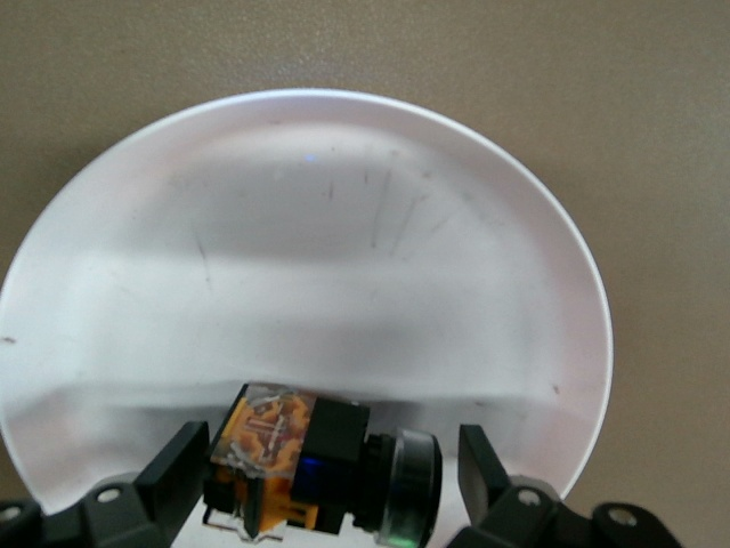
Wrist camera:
### Say whether the small white plate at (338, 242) is less than 15 centimeters from the pincer tips.
yep

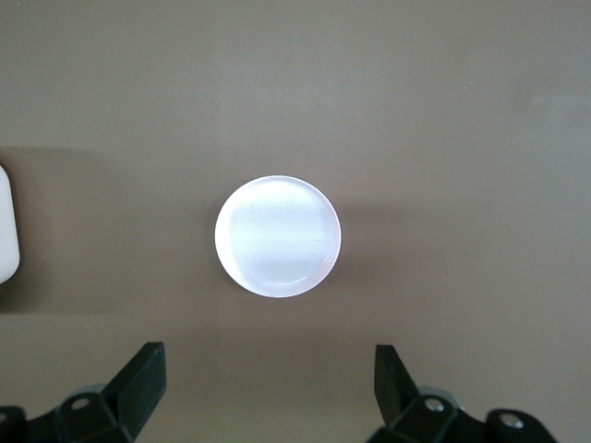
### Say whether the small white plate at (278, 226) is less than 60 centimeters from the pincer tips.
yep

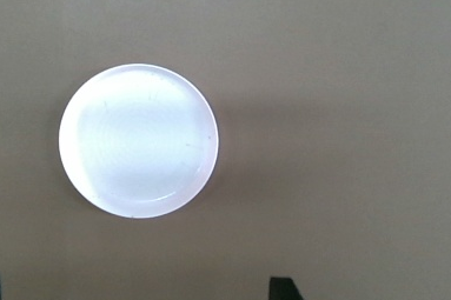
### Say whether the small white plate at (139, 140) is less than 66 centimeters from the pincer tips.
yep

